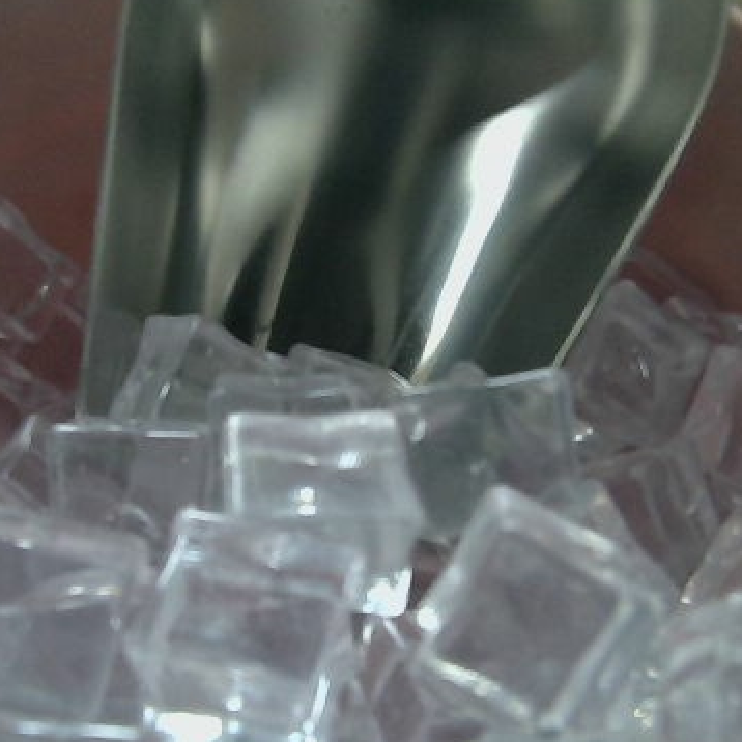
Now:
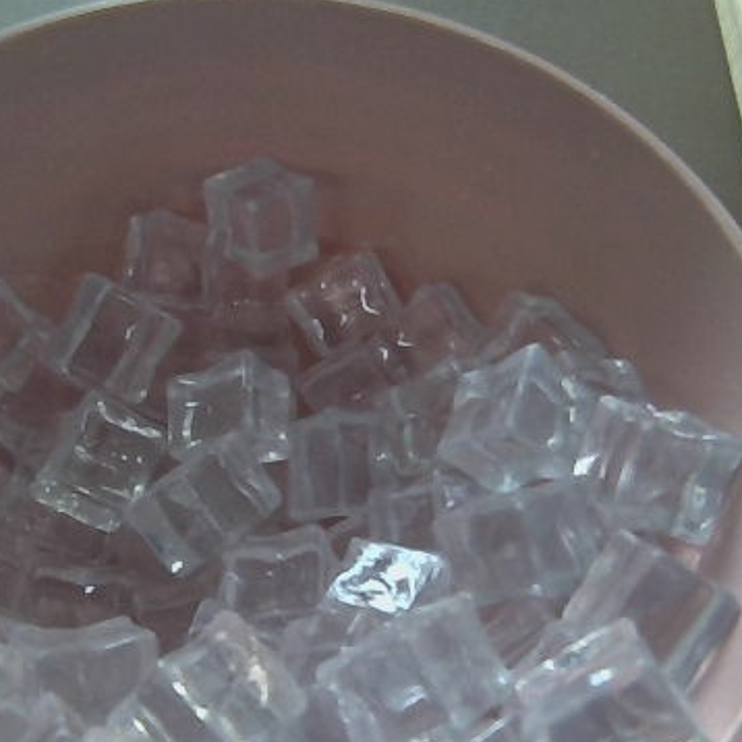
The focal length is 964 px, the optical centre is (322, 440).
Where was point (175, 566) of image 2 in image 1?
moved
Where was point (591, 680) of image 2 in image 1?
moved
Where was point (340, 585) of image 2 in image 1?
moved
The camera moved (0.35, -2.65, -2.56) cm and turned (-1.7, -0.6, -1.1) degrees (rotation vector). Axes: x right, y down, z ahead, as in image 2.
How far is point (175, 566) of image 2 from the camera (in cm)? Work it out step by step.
Same point in image 1: it moved, so can't triangulate
Estimated depth ≈ 22.9 cm
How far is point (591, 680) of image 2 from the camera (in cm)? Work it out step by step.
Same point in image 1: it moved, so can't triangulate
Estimated depth ≈ 17.2 cm
